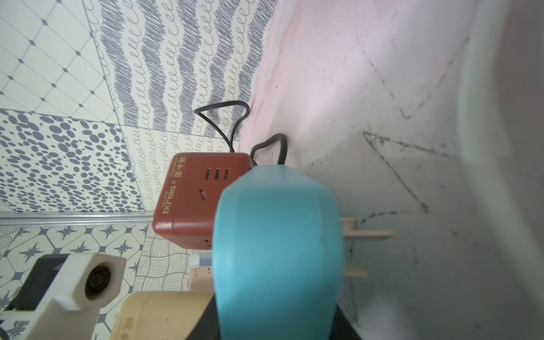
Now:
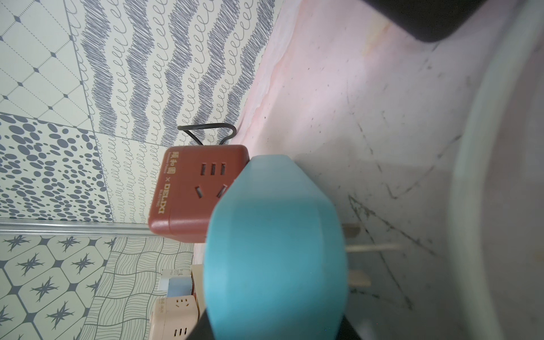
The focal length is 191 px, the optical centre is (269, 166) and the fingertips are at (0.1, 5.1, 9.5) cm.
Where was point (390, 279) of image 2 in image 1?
[405, 192]
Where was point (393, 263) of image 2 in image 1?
[408, 177]
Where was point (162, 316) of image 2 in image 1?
[196, 281]
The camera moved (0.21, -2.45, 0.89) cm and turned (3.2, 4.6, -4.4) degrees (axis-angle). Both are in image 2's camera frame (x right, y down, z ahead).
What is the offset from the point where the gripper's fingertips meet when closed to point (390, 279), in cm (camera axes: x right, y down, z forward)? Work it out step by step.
Match in image 1: (405, 192)
Lens distortion: small
Corrected for the turn = (405, 192) rotated by (-3.2, -4.6, 4.4) degrees = (382, 211)
Shift in y = 211 - 279 = -68 px
Pixels from centre = 211 - 166 = 45 px
Depth = (focal length × move down - pixels from centre × move ahead) / shift = (191 × (-2.45) - 45 × 0.89) / (-68) = (-467.95 - 40.05) / (-68) = -508 / (-68) = 7.5 cm
Right of the camera ≈ 4.7 cm
Down from the camera ≈ 4.1 cm
Offset = (right, down, depth) - fingertips = (4.7, 4.1, 7.5) - (0.1, 5.1, 9.5) = (4.6, -1.0, -2.0) cm
Would the fingertips close on that exact spot? maybe
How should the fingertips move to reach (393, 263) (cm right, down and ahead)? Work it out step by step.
Match in image 1: (408, 177)
Lens distortion: small
Corrected for the turn = (408, 177) rotated by (-3.2, -4.6, 4.4) degrees = (385, 196)
Shift in y = 196 - 263 = -67 px
Pixels from centre = 196 - 166 = 30 px
Depth = (focal length × move down - pixels from centre × move ahead) / shift = (191 × (-2.45) - 30 × 0.89) / (-67) = (-467.95 - 26.7) / (-67) = -494.65 / (-67) = 7.4 cm
Right of the camera ≈ 4.8 cm
Down from the camera ≈ 3.5 cm
Offset = (right, down, depth) - fingertips = (4.8, 3.5, 7.4) - (0.1, 5.1, 9.5) = (4.7, -1.6, -2.1) cm
Would the fingertips close on that exact spot? no
